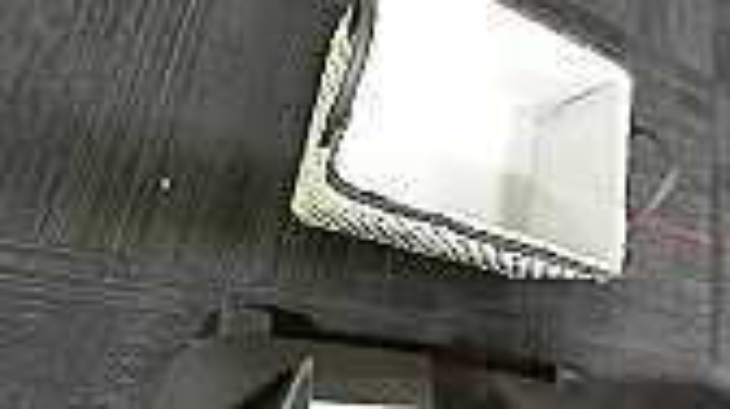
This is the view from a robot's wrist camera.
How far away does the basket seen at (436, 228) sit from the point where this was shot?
400 millimeters.

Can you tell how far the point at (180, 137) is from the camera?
474 millimeters.

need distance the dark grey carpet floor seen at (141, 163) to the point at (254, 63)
193 millimeters.

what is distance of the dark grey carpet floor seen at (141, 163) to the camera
455 millimeters.

